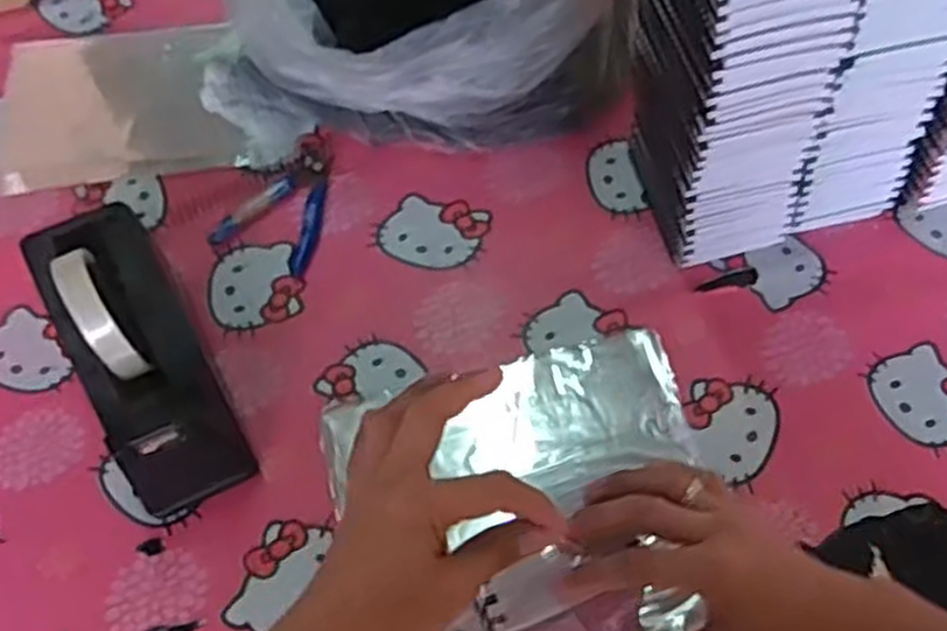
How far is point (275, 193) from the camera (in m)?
0.712
